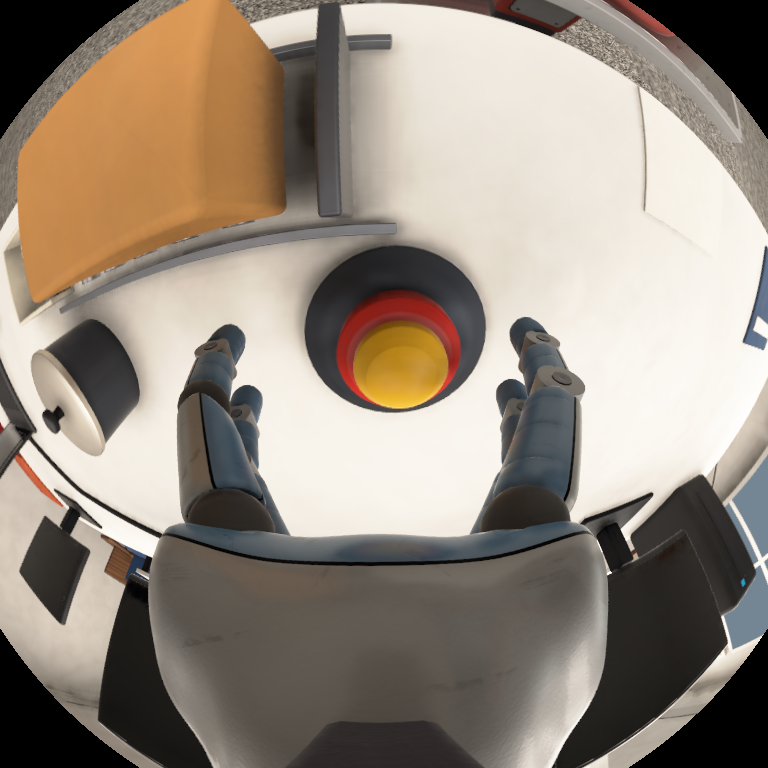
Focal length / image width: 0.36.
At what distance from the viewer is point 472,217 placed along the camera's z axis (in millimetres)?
144

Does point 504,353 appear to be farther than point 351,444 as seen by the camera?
No

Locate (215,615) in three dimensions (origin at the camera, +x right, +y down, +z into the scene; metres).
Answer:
(-0.021, 0.029, 0.021)

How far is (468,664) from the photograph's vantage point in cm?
1.7

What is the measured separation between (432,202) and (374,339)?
9.4 centimetres

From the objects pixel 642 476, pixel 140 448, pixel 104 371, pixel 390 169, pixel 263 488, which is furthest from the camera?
pixel 642 476

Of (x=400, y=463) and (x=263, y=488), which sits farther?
(x=400, y=463)

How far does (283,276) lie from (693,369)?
516 millimetres

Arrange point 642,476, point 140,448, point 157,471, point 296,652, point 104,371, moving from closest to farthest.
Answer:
point 296,652 → point 104,371 → point 140,448 → point 157,471 → point 642,476

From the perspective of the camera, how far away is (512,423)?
114 millimetres

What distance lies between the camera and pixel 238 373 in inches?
8.01

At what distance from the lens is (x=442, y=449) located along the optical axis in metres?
0.257

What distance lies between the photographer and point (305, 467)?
0.882ft

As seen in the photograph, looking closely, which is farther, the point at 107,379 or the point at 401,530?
the point at 401,530

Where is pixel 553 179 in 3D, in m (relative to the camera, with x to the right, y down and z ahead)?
(0.114, -0.138, 0.123)

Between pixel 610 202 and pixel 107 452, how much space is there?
27.26 inches

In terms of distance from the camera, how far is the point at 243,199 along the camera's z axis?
68 mm

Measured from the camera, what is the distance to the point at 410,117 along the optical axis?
10.7 centimetres

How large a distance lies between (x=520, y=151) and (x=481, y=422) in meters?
0.222

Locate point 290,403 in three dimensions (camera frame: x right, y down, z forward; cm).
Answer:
(-7.9, 1.6, 22.1)

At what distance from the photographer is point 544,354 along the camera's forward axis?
8.9cm

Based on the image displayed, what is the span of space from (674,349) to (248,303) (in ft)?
1.461

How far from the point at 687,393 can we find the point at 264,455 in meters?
0.596
